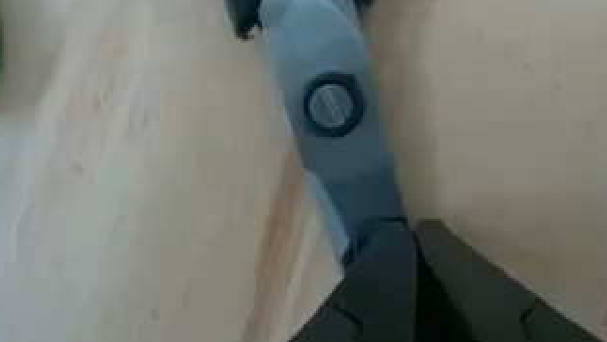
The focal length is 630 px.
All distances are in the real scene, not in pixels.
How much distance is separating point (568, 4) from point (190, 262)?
7.6 centimetres

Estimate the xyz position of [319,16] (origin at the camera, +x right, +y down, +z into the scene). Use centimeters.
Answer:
(0.2, -2.3, 9.4)

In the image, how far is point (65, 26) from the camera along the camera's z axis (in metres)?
0.111

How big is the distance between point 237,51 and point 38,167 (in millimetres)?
43

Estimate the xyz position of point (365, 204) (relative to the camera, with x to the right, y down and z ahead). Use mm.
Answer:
(10, 5, 100)

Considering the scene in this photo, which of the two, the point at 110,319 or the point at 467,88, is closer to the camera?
the point at 467,88

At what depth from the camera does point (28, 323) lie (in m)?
0.123

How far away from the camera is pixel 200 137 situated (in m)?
0.109

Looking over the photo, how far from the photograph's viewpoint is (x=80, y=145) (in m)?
0.114

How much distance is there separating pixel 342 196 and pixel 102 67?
0.047 meters

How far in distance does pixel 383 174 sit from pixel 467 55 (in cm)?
2.3

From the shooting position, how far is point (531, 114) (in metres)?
0.096

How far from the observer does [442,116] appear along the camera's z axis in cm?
9.9

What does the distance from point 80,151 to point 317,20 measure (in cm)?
5.0

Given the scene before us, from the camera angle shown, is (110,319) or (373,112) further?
(110,319)

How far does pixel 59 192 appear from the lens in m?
0.116

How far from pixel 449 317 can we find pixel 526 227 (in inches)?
1.18

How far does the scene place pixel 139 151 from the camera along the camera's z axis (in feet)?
0.367

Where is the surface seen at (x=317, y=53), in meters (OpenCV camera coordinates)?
(0.002, -0.018, 0.095)

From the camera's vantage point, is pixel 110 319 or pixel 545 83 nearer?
pixel 545 83

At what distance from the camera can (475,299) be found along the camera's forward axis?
75mm
